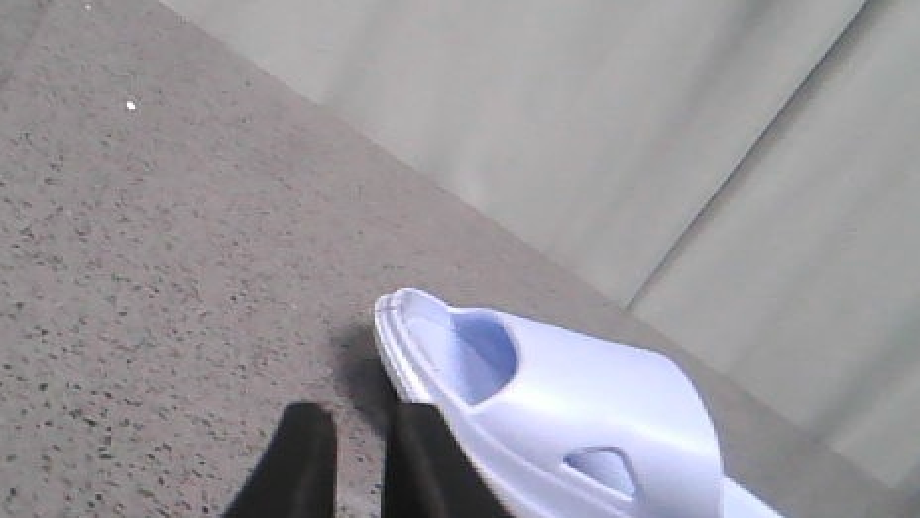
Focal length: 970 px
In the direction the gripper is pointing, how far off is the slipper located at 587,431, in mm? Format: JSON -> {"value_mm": 186}
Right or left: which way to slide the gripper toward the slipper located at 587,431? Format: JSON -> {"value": "right"}
